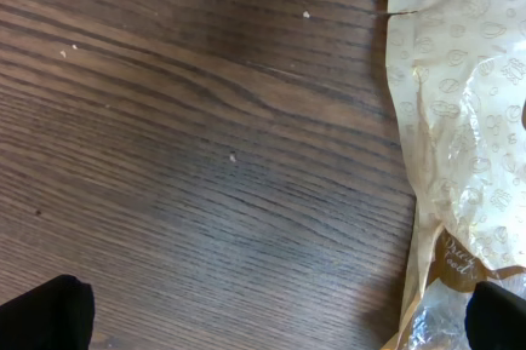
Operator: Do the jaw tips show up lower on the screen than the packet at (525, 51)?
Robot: Yes.
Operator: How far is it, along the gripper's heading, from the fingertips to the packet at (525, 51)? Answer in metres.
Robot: Roughly 0.045 m.
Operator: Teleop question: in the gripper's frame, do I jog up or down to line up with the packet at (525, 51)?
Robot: Up.
